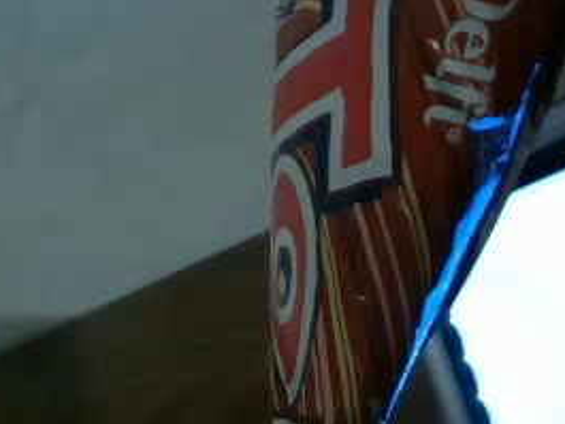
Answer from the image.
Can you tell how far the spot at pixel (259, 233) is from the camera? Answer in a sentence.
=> Seen from the camera, the spot at pixel (259, 233) lies at a depth of 337mm.
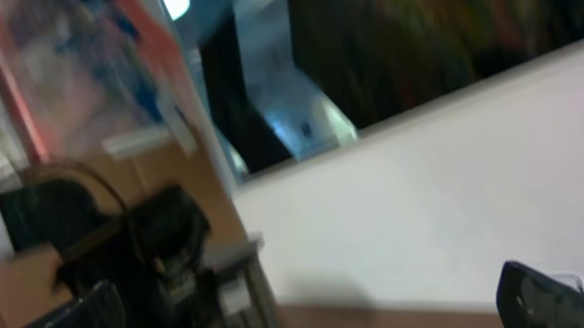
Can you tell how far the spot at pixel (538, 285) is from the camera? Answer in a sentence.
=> Seen from the camera, the spot at pixel (538, 285) lies at a depth of 78mm.
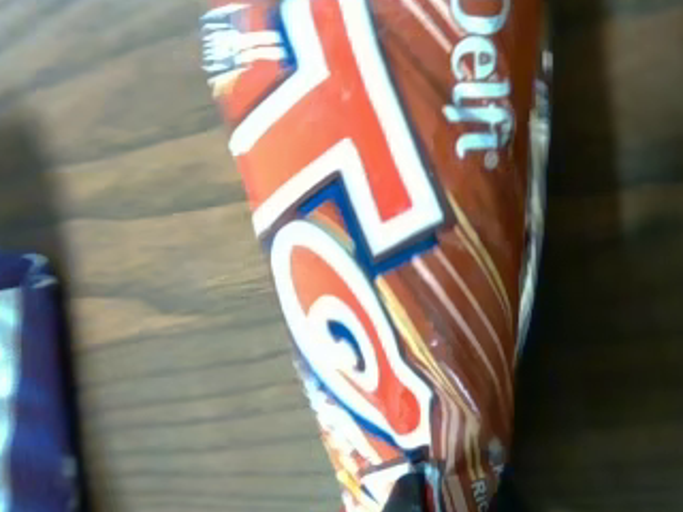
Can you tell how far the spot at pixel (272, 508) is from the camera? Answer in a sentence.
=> Seen from the camera, the spot at pixel (272, 508) lies at a depth of 135mm.
